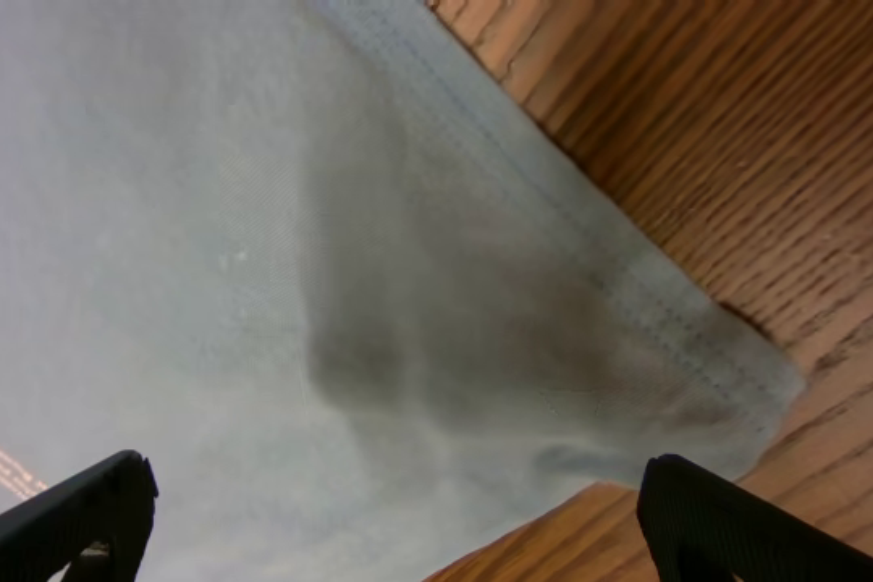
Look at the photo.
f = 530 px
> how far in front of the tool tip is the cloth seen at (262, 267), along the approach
6.8 cm forward.
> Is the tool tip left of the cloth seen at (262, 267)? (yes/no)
no
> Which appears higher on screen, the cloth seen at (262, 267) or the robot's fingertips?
The cloth seen at (262, 267).
